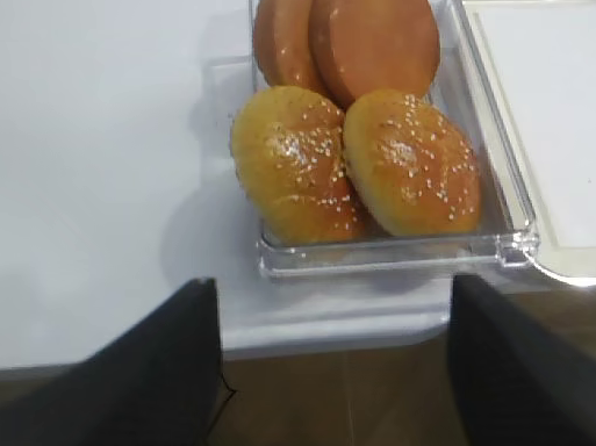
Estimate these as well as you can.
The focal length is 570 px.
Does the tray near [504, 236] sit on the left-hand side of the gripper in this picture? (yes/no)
no

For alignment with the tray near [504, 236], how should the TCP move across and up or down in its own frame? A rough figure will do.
It's 84 mm right and 42 mm down in the gripper's frame.

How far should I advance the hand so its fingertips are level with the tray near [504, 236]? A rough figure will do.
145 mm in the pointing direction.

